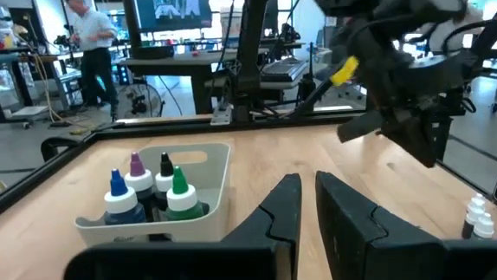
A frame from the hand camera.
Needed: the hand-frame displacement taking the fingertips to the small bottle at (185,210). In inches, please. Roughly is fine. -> 4 inches left / 4 inches down / 5 inches forward
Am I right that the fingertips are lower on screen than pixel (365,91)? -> yes
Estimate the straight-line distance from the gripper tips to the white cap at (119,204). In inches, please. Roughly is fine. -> 9 inches
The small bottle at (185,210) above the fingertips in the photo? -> no
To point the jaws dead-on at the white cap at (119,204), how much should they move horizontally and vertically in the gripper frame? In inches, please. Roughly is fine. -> 6 inches left / 4 inches down
